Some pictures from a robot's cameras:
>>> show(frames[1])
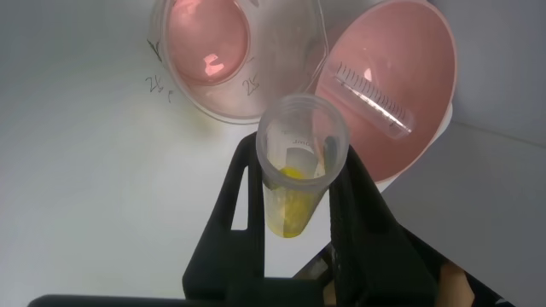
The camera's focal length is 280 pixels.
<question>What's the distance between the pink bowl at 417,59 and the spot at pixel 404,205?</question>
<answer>0.555 metres</answer>
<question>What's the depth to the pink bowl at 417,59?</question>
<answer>0.255 metres</answer>
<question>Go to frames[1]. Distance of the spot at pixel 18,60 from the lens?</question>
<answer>0.177 metres</answer>
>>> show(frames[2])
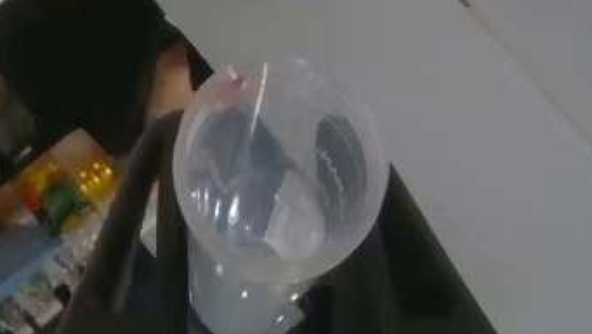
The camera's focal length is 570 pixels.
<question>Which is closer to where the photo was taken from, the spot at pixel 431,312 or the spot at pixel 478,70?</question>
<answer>The spot at pixel 431,312</answer>
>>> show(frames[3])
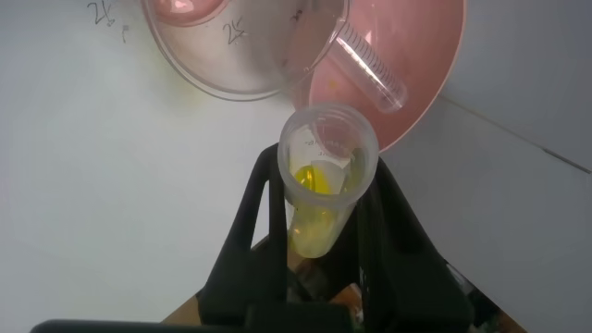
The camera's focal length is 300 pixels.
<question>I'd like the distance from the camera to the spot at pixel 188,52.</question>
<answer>0.202 metres</answer>
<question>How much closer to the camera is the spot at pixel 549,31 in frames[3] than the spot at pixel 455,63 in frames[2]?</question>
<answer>0.184 metres</answer>
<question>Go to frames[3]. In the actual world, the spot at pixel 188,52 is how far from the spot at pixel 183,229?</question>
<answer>0.174 metres</answer>
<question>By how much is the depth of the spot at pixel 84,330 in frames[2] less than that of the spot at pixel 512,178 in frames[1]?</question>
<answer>0.301 metres</answer>
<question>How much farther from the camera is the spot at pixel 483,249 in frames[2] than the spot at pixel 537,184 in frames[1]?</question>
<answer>0.153 metres</answer>
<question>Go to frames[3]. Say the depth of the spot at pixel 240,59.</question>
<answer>0.226 metres</answer>
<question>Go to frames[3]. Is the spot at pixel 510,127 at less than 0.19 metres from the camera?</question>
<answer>No</answer>
